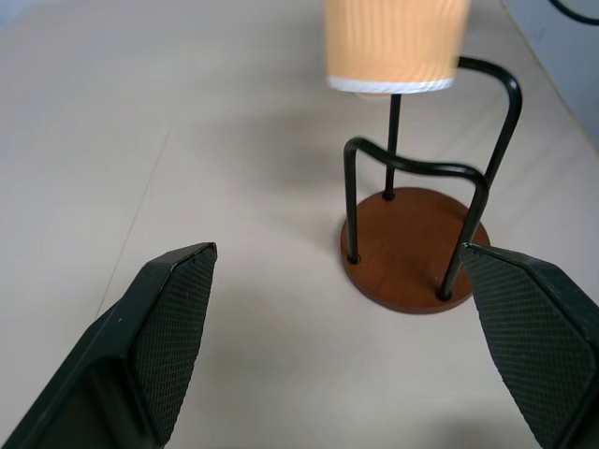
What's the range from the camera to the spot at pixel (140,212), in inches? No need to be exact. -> Roughly 13 in.
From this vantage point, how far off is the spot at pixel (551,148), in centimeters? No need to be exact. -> 31 cm or so.
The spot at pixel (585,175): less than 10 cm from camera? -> no
